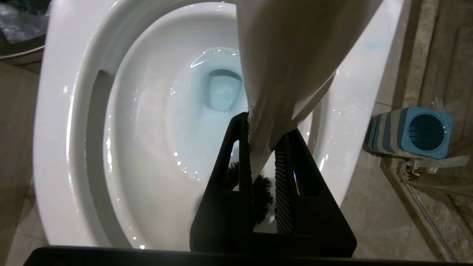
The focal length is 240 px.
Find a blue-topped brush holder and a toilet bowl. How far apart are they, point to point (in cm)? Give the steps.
Blue-topped brush holder: at (411, 130), depth ≈ 50.9 cm
Toilet bowl: at (135, 112), depth ≈ 36.6 cm
Offset across the image ≈ 53.3 cm
Depth offset = 50.9 − 36.6 = 14.3 cm
Straight-line distance = √(offset across the image² + depth offset²) = √(53.3² + 14.3²) = 55.2 cm
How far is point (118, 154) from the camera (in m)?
0.329
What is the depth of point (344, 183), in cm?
26.3
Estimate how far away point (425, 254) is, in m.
0.647
